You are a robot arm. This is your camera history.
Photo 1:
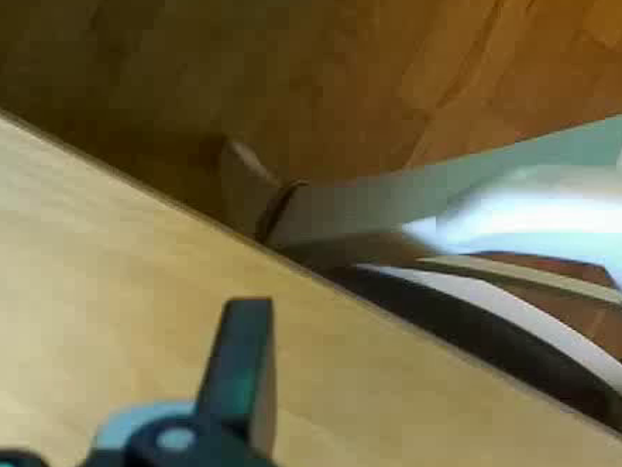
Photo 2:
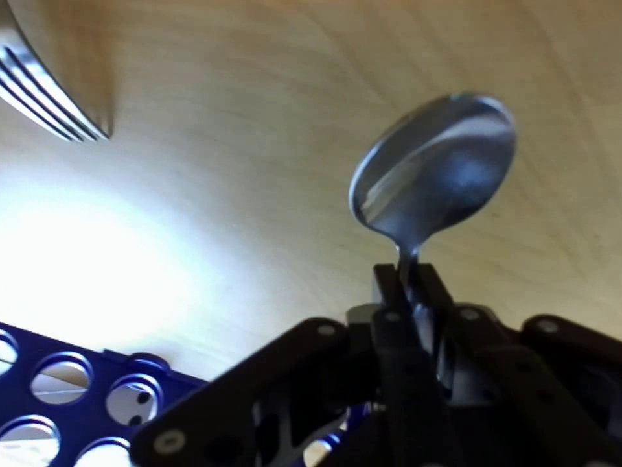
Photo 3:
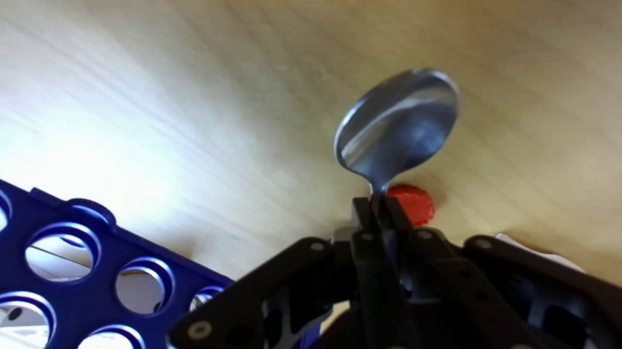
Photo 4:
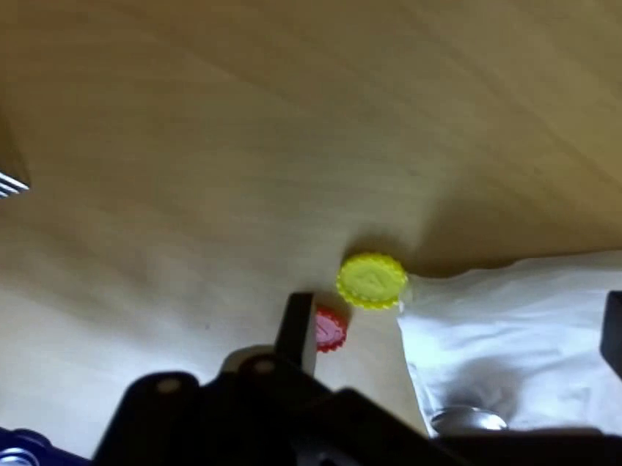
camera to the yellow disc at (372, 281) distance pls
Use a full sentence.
The camera sees the yellow disc at (372, 281) at a depth of 24.3 cm.
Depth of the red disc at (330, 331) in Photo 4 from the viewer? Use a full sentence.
Looking through the camera, the red disc at (330, 331) in Photo 4 is about 27.5 cm away.
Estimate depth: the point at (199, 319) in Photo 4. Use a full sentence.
By my estimate, the point at (199, 319) in Photo 4 is 29.4 cm from the camera.
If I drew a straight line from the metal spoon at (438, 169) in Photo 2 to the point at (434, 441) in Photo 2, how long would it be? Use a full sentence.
A straight line from the metal spoon at (438, 169) in Photo 2 to the point at (434, 441) in Photo 2 would be 7.9 cm long.
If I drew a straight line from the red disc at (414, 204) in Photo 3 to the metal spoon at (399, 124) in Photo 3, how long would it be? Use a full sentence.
The metal spoon at (399, 124) in Photo 3 lies at a distance from the red disc at (414, 204) in Photo 3 of about 7.1 cm.
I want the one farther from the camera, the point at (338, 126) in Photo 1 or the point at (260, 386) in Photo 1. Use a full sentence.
Between the point at (338, 126) in Photo 1 and the point at (260, 386) in Photo 1, the one lying at greater depth is the point at (338, 126) in Photo 1.
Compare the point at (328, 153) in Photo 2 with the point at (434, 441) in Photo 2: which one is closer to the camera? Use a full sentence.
Of the point at (328, 153) in Photo 2 and the point at (434, 441) in Photo 2, the shallower in depth is the point at (434, 441) in Photo 2.
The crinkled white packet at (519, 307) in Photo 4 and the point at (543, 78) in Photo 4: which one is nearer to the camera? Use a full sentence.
Of the two, the crinkled white packet at (519, 307) in Photo 4 and the point at (543, 78) in Photo 4, the one nearest the camera is the point at (543, 78) in Photo 4.
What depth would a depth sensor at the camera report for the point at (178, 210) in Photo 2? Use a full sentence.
The photo places the point at (178, 210) in Photo 2 at a depth of 23.2 cm.
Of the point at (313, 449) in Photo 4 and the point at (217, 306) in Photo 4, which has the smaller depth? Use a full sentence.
In the comparison between the point at (313, 449) in Photo 4 and the point at (217, 306) in Photo 4, the closer to the camera is the point at (313, 449) in Photo 4.
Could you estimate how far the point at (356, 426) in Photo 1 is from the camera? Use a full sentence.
Seen from the camera, the point at (356, 426) in Photo 1 lies at a depth of 50.0 cm.
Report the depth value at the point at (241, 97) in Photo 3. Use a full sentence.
The estimated depth of the point at (241, 97) in Photo 3 from the camera is 16.5 cm.
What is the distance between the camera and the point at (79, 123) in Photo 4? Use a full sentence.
The range from the camera to the point at (79, 123) in Photo 4 is 22.5 cm.
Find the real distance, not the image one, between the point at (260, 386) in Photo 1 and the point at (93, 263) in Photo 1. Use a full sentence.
The real-world distance between the point at (260, 386) in Photo 1 and the point at (93, 263) in Photo 1 is approximately 34.3 cm.
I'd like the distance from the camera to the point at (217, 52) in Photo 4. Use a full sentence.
Looking through the camera, the point at (217, 52) in Photo 4 is about 19.3 cm away.
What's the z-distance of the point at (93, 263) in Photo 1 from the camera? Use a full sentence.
Measured from the camera, the point at (93, 263) in Photo 1 is 46.2 cm away.
